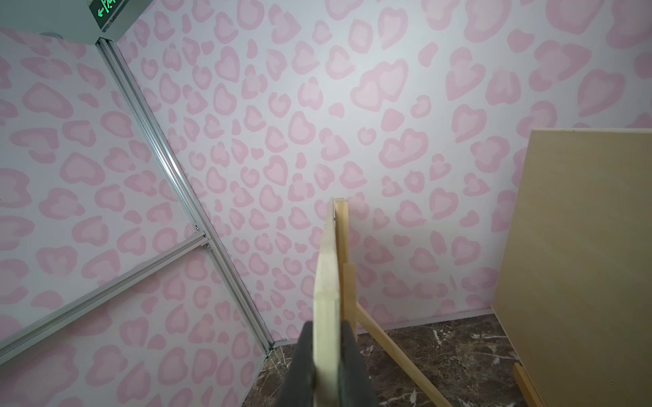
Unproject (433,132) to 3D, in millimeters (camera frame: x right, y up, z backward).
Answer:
(221, 136, -459)

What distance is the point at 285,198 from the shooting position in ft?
1.989

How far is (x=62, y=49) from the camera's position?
544mm

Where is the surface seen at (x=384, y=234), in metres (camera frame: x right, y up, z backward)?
(0.147, -0.068, -0.546)

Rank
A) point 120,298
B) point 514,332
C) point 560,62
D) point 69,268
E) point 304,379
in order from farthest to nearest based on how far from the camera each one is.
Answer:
point 120,298 > point 69,268 > point 560,62 > point 514,332 > point 304,379

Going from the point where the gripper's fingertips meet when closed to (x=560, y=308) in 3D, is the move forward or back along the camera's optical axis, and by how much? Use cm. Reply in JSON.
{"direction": "forward", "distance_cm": 16.3}

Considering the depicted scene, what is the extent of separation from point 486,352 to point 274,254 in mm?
519

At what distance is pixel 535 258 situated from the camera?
31.0cm

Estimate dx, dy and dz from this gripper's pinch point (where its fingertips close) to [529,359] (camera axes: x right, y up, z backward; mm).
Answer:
(277, -144, -210)

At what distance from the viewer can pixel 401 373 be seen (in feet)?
1.478

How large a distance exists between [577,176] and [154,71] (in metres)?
0.884

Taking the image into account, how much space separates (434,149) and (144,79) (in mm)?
777

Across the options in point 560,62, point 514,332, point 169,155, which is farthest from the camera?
point 169,155

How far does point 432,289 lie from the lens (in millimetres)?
543

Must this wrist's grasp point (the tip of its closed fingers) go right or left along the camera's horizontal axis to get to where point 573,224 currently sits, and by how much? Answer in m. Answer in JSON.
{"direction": "right", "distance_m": 0.273}

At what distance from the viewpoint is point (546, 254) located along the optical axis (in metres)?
0.288

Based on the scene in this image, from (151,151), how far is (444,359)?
86.3 centimetres

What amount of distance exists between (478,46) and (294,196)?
46.6 cm

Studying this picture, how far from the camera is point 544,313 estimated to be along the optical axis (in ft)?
0.932

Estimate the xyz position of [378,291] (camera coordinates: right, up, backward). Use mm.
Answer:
(142, -210, -590)

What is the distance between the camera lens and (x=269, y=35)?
1.677 ft

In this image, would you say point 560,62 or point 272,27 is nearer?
point 560,62

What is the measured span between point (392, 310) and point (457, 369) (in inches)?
7.61

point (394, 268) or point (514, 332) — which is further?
point (394, 268)

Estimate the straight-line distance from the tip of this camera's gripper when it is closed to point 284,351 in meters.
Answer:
0.691

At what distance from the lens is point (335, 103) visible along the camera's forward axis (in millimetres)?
506
